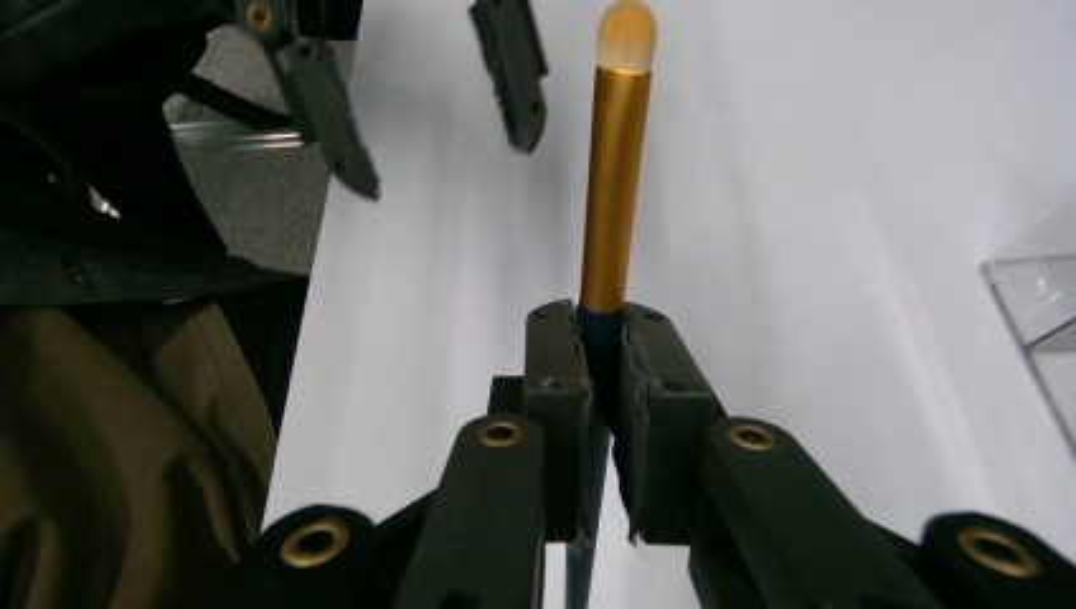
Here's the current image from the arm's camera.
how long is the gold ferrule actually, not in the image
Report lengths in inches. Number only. 1.4
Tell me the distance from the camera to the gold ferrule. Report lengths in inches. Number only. 2.8
